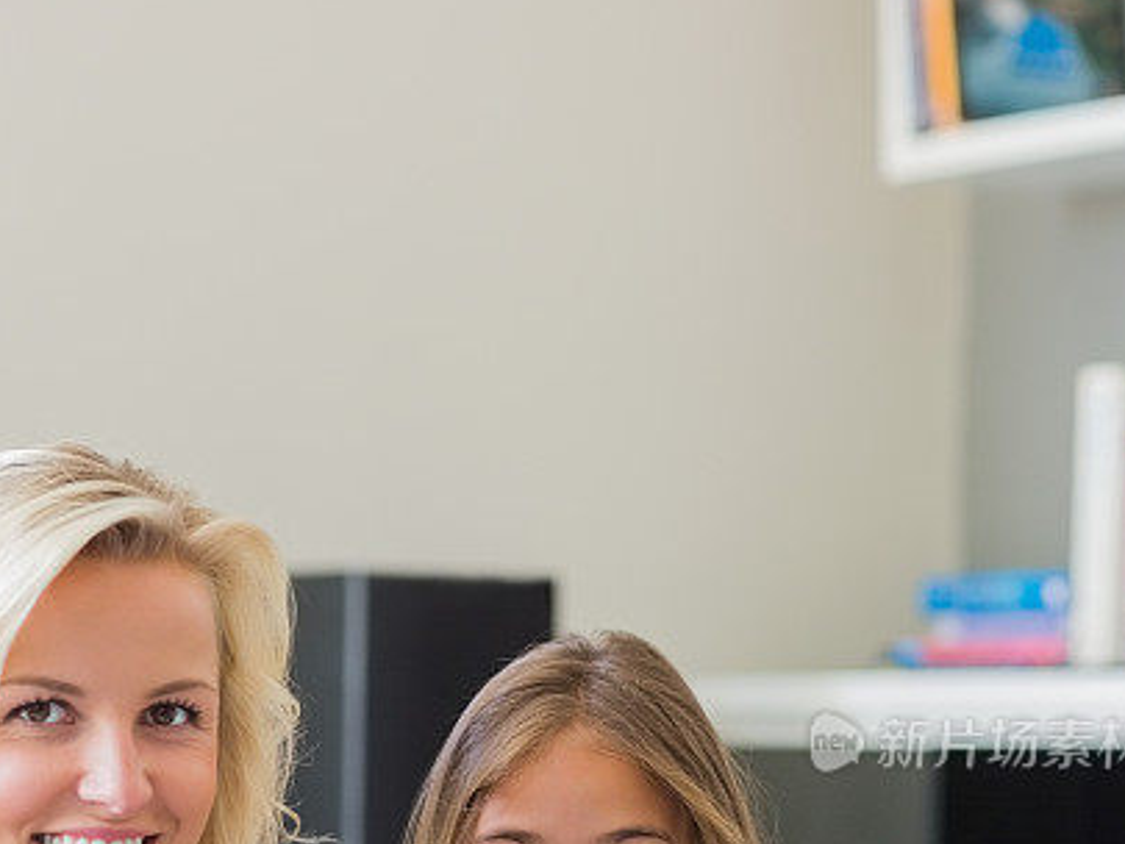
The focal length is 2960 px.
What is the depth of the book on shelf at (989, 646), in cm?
294.7
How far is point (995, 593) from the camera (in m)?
3.01
